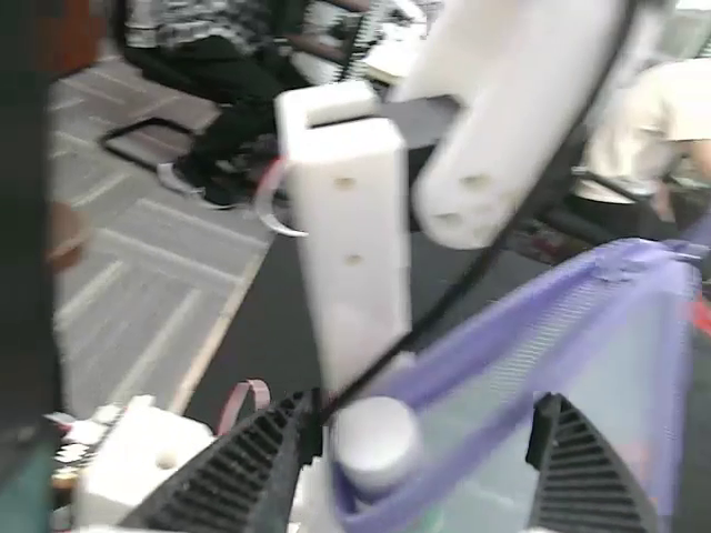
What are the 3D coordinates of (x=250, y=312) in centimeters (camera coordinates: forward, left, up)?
(33.6, 6.6, -3.5)

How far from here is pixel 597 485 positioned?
8.0 cm

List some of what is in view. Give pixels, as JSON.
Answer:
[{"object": "white cylinder", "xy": [371, 444]}]

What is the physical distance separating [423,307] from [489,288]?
0.091 metres

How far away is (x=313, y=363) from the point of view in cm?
32.8

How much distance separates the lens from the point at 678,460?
40.1 cm

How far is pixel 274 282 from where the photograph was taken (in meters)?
0.359

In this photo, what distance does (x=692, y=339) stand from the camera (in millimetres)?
538

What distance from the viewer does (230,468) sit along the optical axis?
88mm

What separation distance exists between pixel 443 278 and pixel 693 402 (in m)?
0.261

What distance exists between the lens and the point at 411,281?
420 millimetres

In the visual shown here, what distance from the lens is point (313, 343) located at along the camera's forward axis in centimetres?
33.8

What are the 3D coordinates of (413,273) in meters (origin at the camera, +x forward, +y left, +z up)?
(0.426, -0.055, -0.011)
